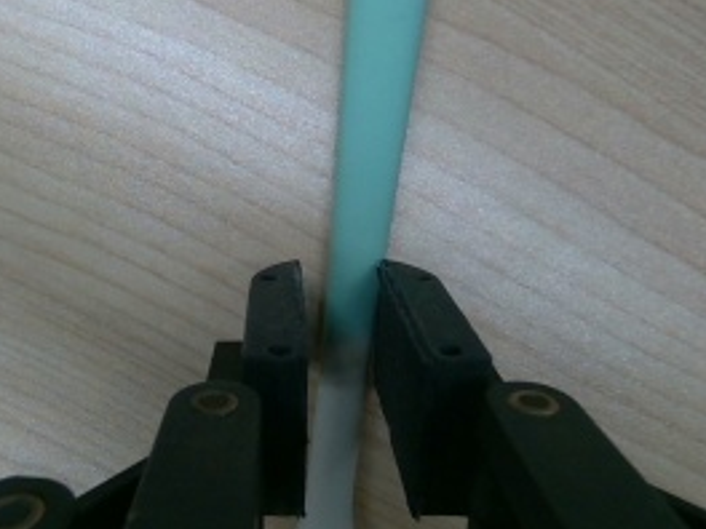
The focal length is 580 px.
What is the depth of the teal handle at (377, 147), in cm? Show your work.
Real size ≈ 1.2 cm
Endpoints: (337, 144), (401, 149)
Apparent size = √((401 - 337)² + (149 - 144)²) = 64 px
Depth = focal length · real size / apparent size = 580 · 1.2 / 64 = 10.9 cm
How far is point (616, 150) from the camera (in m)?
0.111
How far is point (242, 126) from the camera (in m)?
0.112
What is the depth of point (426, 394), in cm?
7.2
